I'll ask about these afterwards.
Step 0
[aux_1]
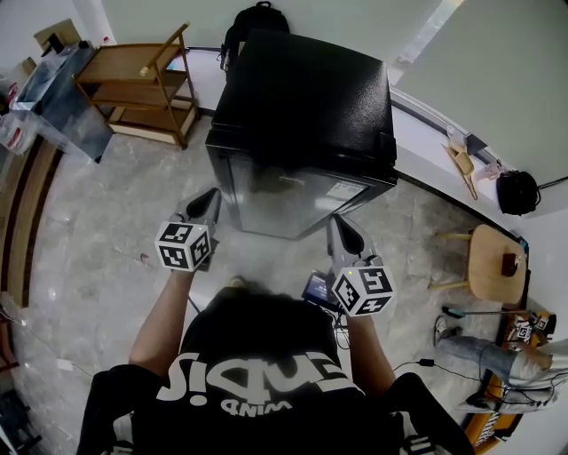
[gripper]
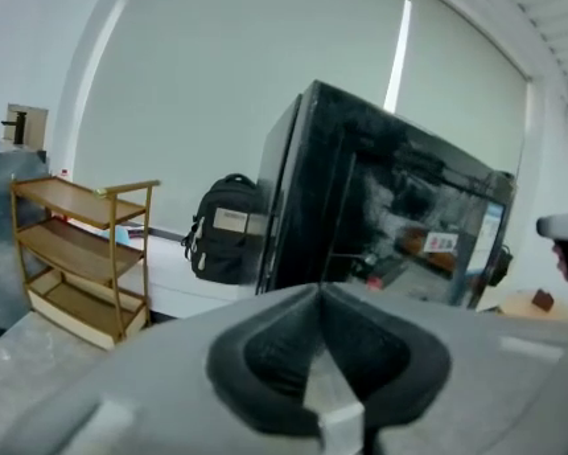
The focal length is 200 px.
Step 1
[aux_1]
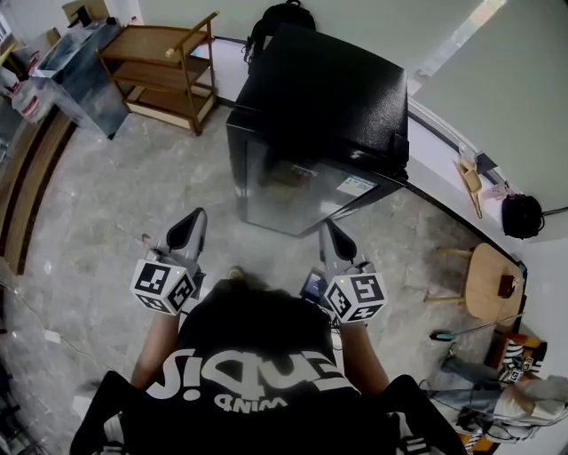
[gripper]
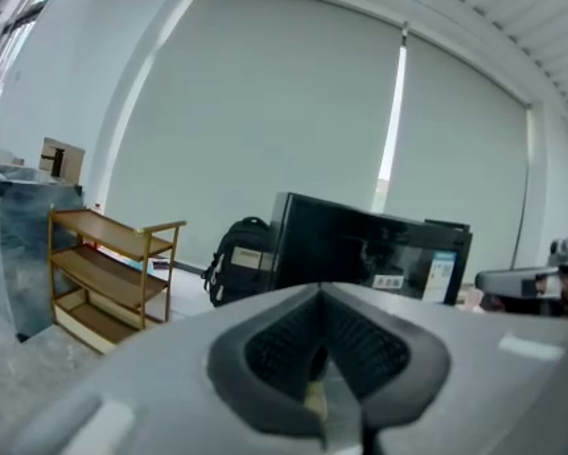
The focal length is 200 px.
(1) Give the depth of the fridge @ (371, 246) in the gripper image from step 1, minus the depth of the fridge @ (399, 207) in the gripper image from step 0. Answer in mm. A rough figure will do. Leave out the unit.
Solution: 145
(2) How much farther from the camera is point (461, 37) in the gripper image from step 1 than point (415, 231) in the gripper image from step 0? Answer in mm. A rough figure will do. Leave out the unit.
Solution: 663
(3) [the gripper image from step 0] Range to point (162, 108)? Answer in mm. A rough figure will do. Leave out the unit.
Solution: 904
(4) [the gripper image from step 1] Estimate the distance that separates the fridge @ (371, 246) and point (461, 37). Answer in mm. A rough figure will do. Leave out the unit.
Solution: 2254
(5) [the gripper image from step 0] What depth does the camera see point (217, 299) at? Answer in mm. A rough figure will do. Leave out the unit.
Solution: 1072
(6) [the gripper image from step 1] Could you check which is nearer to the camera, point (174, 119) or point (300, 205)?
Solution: point (300, 205)
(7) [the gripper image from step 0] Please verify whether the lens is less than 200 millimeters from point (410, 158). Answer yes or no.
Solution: Yes
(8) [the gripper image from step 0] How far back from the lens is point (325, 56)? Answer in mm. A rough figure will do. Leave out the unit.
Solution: 861
